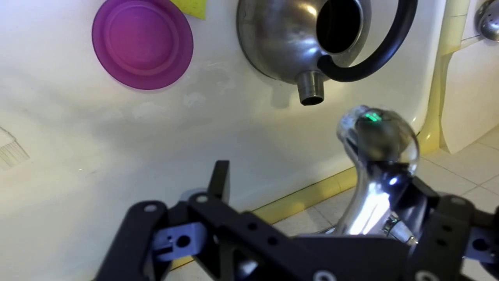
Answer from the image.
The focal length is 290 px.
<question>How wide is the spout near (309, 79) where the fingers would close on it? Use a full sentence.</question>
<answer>In reality, the spout near (309, 79) is 1.4 inches wide.</answer>
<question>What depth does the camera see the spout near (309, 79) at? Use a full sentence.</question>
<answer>The estimated depth of the spout near (309, 79) from the camera is 15.7 inches.</answer>
